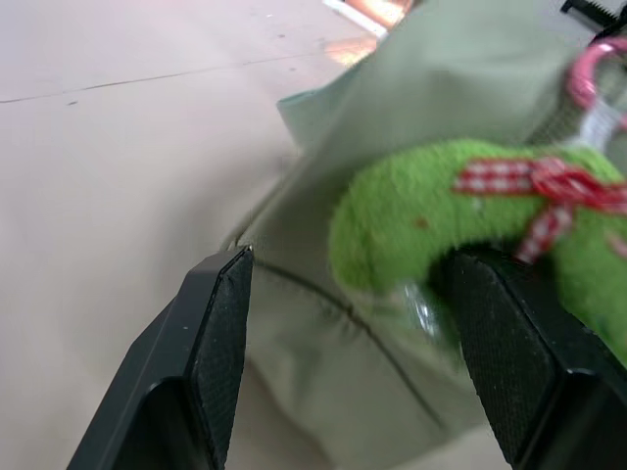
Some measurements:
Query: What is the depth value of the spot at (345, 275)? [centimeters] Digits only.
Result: 10
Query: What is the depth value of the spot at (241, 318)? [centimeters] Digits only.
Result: 9
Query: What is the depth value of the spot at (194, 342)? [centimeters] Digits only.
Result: 6
